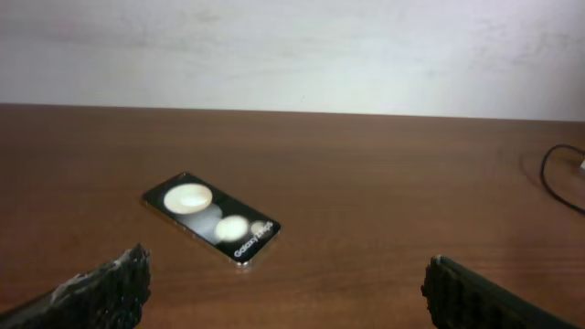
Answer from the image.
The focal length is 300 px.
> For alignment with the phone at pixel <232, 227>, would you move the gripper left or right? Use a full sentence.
Horizontally, the phone at pixel <232, 227> is offset from the gripper to the left.
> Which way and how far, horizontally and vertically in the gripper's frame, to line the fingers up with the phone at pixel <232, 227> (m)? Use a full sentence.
To line the gripper up with the phone at pixel <232, 227> in its own frame, it should move 0.068 meters to the left and 0.138 meters down.
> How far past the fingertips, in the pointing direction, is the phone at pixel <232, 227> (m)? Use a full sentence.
The along-axis distance from the fingertips to the phone at pixel <232, 227> works out to 0.198 meters.
